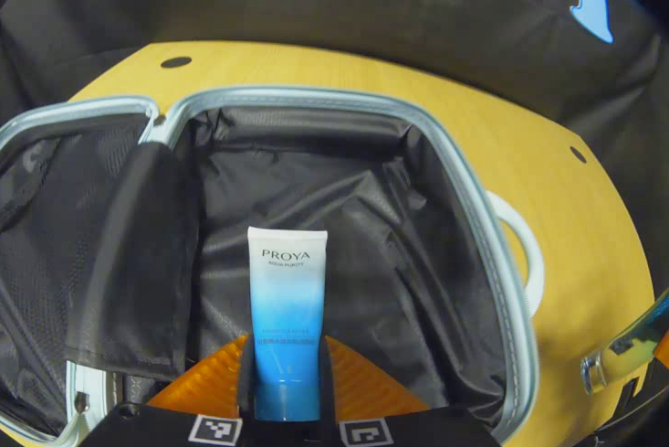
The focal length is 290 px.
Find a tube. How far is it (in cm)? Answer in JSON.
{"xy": [288, 252], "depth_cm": 12.9}
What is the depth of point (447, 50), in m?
0.390
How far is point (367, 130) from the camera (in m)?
0.230
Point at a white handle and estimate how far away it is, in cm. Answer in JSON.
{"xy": [536, 271], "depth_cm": 19.9}
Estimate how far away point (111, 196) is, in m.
0.152
